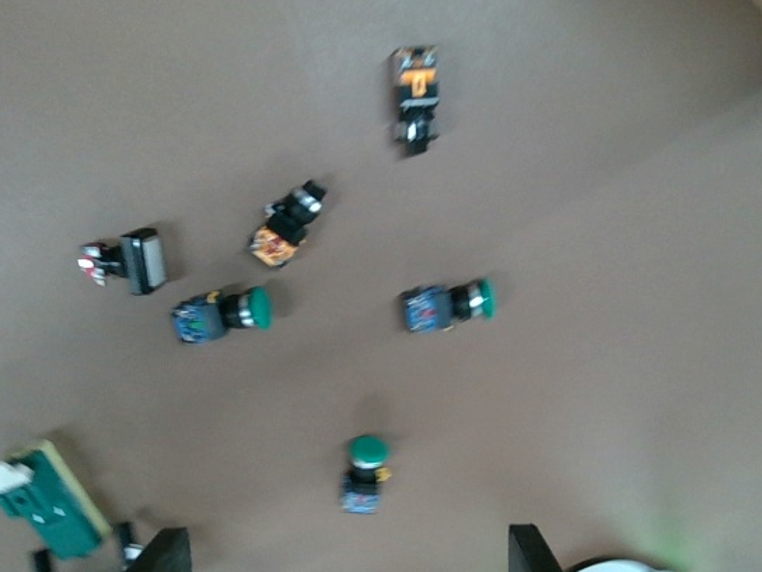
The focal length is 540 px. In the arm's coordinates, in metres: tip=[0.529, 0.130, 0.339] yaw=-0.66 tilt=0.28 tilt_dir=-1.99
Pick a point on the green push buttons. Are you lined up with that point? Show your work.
Green push buttons: pixel (366, 470)
Going straight down, the gripper lands at: (342, 261)
Offset right in the image ~ 0.015 m
Offset up in the image ~ -0.206 m
Image right, in the arm's axes = (cos(yaw), sin(yaw)) = (cos(-0.66), sin(-0.66)) = (0.790, -0.613)
Image up, in the arm's axes = (-sin(yaw), cos(yaw)) = (0.613, 0.790)
Move = offset right * image right + offset up * image up = 0.015 * (0.790, -0.613) + (-0.206) * (0.613, 0.790) = (-0.114, -0.172) m
New position = tip + move = (0.529, 0.130) + (-0.114, -0.172) = (0.415, -0.042) m
Length of the move = sqrt((-0.114)**2 + (-0.172)**2) = 0.206 m
Lined up (within 0.02 m)? 0.206 >= 0.02, so no
